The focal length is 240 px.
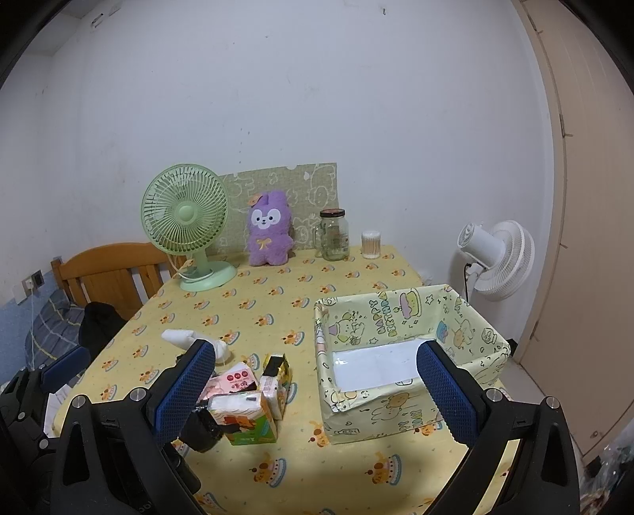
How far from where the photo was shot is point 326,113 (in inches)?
25.45

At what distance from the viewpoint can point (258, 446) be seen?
0.723 ft

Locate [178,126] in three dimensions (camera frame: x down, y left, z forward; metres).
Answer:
(-0.501, 0.467, 0.625)

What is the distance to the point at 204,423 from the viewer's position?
0.213 m

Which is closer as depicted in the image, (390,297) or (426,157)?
(390,297)

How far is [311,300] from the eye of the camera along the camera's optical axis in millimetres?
520

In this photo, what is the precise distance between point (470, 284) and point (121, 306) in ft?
4.749

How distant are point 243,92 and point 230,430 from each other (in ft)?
2.798

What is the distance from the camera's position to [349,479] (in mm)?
177

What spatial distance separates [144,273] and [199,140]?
21.93 inches

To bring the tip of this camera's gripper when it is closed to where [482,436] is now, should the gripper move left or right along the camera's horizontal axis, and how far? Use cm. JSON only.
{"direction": "right", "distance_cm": 4.8}

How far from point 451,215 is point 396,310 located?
655 millimetres

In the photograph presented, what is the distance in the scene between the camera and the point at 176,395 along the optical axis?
72 mm

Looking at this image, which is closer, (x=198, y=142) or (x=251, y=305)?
(x=251, y=305)

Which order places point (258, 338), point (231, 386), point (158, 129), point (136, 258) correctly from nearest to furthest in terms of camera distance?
point (231, 386), point (258, 338), point (158, 129), point (136, 258)

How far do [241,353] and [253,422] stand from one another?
0.185 metres

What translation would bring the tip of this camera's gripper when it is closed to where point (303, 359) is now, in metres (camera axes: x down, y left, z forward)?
(0.094, 0.018, 0.227)

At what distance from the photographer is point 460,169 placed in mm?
713

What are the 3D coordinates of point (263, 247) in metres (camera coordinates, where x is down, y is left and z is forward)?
(-0.074, 0.150, 0.695)

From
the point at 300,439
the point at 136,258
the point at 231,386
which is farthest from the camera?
the point at 136,258

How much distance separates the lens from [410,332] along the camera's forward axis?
338 millimetres

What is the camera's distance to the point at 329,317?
0.319 meters

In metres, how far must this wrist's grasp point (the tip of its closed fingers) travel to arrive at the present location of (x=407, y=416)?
0.151

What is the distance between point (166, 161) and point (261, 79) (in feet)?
1.390

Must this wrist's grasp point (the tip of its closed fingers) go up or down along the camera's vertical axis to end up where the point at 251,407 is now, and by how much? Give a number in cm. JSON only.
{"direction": "down", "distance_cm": 8.9}

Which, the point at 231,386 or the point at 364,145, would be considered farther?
the point at 364,145

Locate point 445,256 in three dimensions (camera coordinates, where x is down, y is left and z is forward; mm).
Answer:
(-63, -503, 848)
